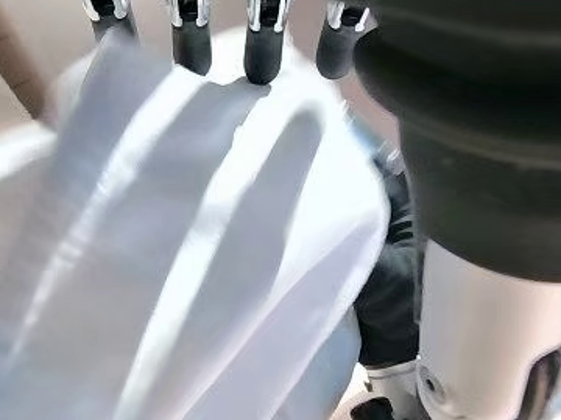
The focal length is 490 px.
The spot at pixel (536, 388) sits 135 mm from the camera.
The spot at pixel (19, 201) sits 166 mm from the camera.
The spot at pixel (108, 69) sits 152 mm from the camera.
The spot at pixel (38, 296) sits 150 mm from the camera.
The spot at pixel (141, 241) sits 156 mm from the camera.
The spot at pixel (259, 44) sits 162 mm from the camera.
